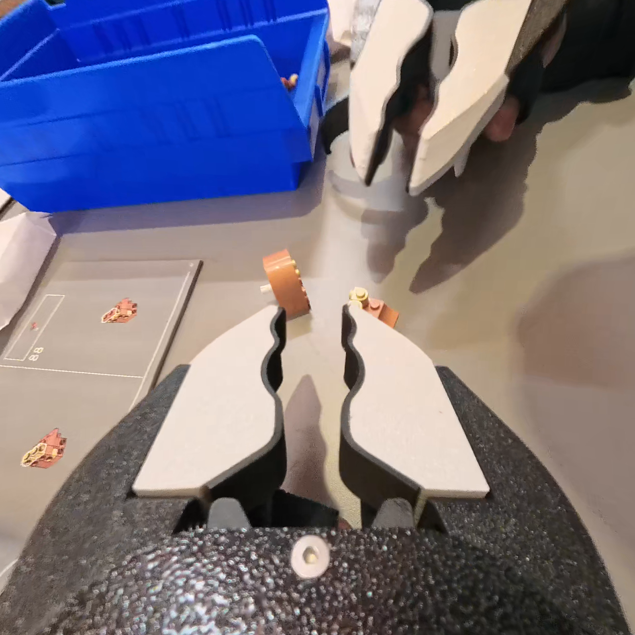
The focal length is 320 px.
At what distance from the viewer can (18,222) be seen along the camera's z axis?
10.08 inches

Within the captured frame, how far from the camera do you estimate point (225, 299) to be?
0.721 feet

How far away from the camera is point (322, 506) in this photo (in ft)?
0.463

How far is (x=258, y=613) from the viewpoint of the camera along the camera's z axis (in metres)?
0.041

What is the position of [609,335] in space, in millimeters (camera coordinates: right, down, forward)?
(146, 10, 163)

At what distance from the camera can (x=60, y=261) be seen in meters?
0.273

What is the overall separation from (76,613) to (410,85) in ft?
0.742

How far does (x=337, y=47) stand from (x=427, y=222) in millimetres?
286

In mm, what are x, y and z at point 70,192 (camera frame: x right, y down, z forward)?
(-216, -107, 288)

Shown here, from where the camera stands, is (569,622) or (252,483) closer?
(569,622)

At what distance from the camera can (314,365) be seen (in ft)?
0.597

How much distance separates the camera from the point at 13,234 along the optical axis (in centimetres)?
25.1

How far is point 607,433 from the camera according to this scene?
14.0 centimetres

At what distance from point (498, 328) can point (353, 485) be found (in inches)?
5.51

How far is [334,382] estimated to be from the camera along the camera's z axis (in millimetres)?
174

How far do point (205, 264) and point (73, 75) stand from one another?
129 millimetres

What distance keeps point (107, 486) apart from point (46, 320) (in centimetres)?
23.6

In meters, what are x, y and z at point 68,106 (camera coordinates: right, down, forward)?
(-0.163, -0.136, 0.219)
